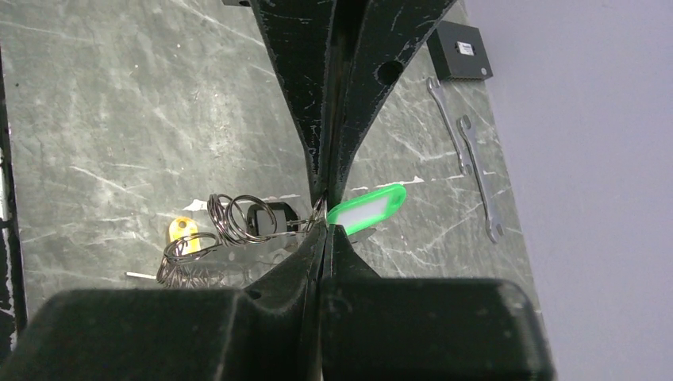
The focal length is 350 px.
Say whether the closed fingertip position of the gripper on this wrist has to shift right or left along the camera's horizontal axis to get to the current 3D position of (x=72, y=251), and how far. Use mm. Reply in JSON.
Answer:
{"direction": "left", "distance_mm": 180}

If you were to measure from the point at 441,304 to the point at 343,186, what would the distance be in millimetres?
114

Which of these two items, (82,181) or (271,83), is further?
(271,83)

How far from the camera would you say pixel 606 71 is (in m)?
0.55

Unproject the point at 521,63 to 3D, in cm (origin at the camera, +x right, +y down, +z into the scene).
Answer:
(33.7, -23.7, 64.4)

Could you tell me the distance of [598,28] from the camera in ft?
1.81

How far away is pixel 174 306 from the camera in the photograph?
1.28 inches

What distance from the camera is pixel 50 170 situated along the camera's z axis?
9.31 inches

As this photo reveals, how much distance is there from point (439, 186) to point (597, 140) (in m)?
0.29

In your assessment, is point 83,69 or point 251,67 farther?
point 251,67

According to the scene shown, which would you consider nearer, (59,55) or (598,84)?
(59,55)

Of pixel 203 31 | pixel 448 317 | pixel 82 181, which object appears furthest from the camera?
pixel 203 31

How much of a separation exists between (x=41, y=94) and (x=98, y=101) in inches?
1.29

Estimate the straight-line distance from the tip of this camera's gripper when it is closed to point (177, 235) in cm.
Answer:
18.2

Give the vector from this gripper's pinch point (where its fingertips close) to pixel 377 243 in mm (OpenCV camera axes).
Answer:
(47, 47, 266)

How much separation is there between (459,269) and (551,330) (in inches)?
11.59

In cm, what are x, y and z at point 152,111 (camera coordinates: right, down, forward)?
(-15.9, -6.5, 28.6)

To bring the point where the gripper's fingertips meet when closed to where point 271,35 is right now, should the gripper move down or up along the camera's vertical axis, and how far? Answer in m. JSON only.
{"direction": "up", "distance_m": 0.058}

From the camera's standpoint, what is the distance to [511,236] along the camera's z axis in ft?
2.07

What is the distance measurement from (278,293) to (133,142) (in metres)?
0.26

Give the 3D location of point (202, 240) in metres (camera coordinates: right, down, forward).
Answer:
(-0.117, 0.044, 0.288)

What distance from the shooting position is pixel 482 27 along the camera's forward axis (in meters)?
0.69

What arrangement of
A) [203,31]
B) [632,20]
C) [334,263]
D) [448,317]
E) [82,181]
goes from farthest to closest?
[632,20]
[203,31]
[82,181]
[334,263]
[448,317]

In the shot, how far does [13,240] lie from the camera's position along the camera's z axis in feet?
0.71

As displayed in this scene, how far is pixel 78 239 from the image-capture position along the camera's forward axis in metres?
0.24

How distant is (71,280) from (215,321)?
26.8cm

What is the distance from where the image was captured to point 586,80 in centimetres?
57.1
